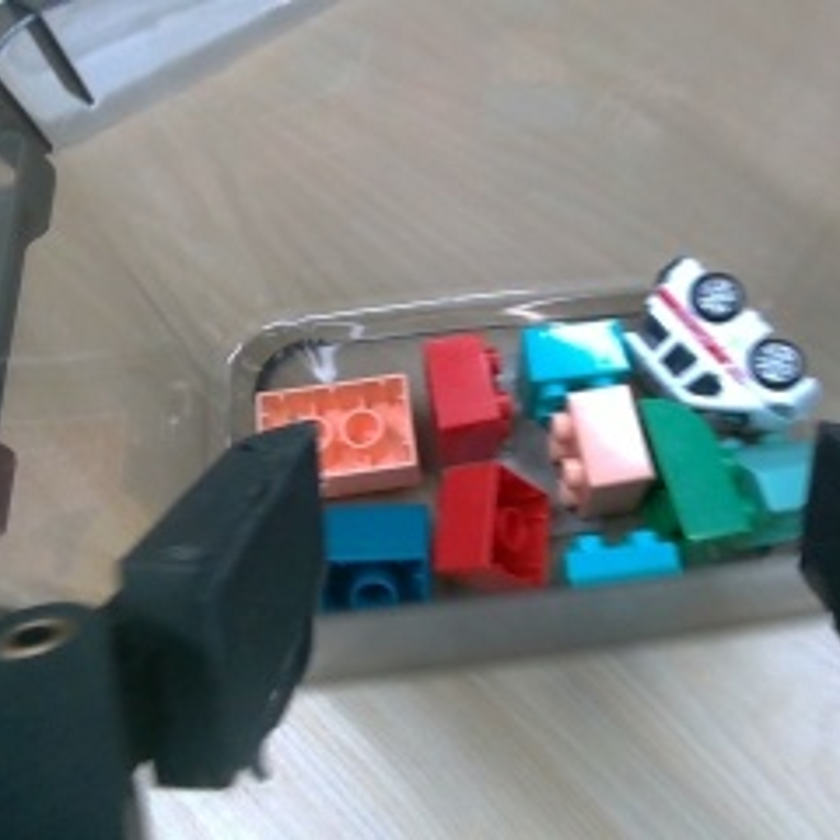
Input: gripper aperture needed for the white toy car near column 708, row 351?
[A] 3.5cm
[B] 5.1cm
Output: A
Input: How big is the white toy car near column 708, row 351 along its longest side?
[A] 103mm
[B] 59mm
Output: B
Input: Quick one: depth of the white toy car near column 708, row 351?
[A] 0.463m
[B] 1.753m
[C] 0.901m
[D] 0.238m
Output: D
